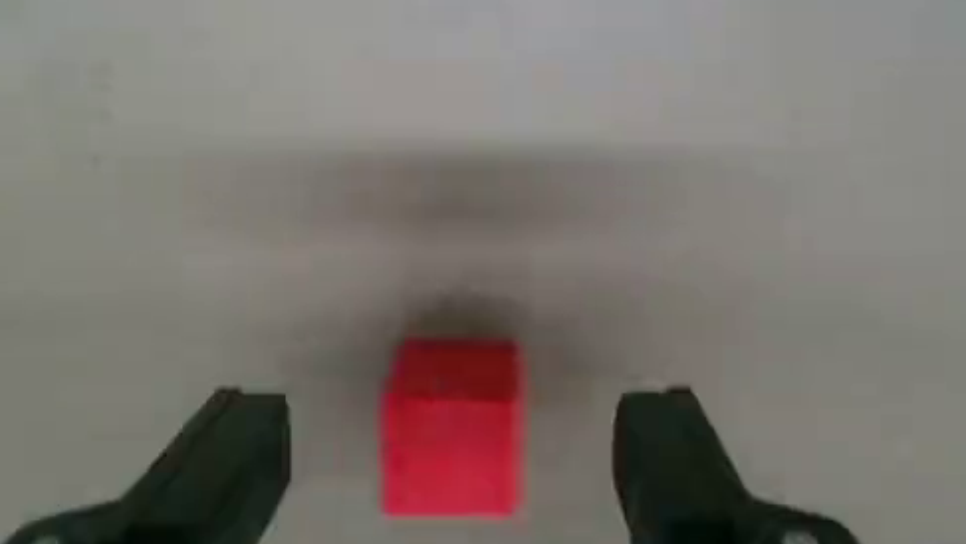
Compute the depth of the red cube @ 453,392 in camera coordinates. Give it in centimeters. 26.1 centimeters
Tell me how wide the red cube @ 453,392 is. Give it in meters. 0.046 meters
